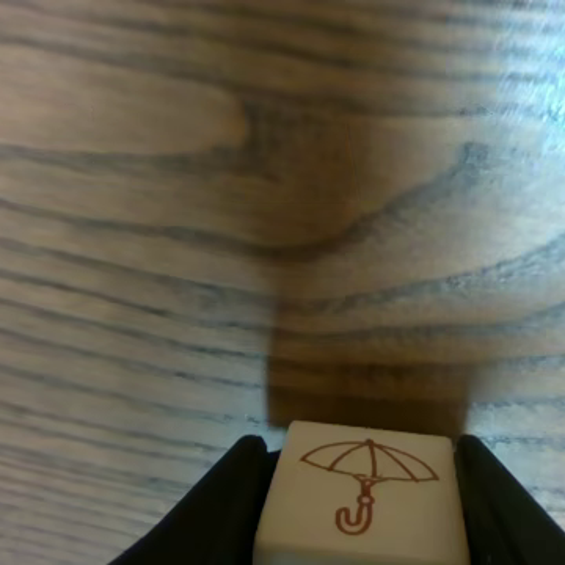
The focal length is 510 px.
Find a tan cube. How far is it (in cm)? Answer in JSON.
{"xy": [364, 496], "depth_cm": 7.8}
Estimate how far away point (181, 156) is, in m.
0.086
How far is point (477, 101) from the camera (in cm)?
7.8
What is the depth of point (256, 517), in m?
0.077
